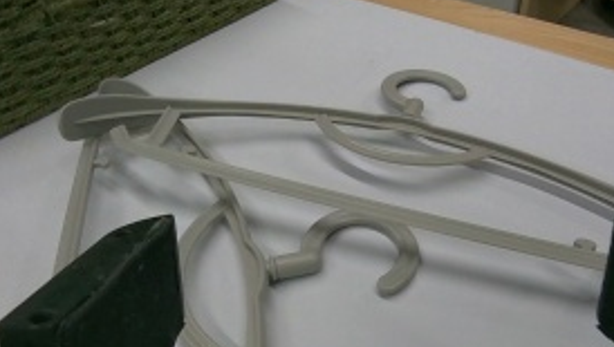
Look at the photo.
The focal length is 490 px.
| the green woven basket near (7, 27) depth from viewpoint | 14.6 inches |
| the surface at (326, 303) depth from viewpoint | 9.6 inches |
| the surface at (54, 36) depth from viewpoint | 15.6 inches |
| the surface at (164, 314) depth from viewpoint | 3.5 inches |
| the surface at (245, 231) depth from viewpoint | 11.0 inches |
